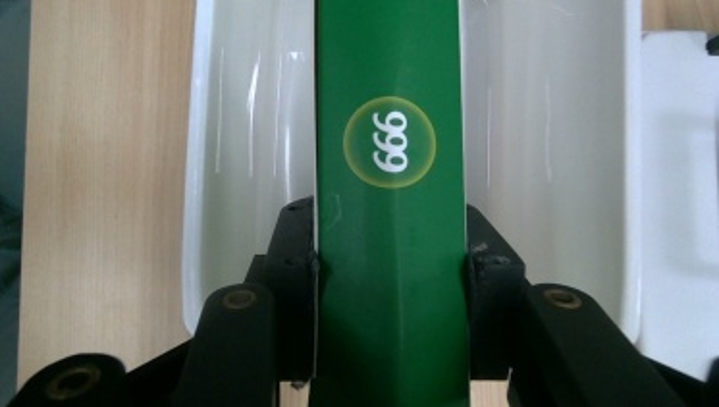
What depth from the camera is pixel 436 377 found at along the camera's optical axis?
0.080 metres

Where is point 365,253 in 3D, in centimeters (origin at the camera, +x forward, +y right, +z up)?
(8.1, 0.1, -1.0)

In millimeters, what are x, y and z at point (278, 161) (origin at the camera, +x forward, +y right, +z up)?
(286, -56, 29)

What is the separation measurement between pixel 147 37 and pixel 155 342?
210mm

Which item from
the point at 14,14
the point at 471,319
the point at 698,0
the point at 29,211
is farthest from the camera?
the point at 14,14

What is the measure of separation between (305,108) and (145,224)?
13.5 cm

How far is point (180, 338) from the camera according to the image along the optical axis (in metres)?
0.275

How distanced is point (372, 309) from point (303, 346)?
0.051 feet

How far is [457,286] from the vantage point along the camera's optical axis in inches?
3.22

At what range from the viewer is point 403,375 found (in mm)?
79

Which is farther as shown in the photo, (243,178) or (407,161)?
(243,178)

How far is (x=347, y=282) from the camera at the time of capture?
0.082 metres

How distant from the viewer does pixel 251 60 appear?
0.284m

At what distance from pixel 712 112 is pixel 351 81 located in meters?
0.306

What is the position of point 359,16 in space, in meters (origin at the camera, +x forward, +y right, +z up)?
(0.085, 0.000, 0.038)

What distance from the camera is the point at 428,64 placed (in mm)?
85

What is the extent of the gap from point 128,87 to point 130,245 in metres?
0.109

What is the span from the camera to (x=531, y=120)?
0.980 ft

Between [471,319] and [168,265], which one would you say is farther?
[168,265]

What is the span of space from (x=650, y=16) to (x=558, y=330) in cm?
34.5

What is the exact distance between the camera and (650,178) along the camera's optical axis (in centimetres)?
27.7

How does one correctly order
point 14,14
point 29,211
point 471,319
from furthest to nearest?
1. point 14,14
2. point 29,211
3. point 471,319
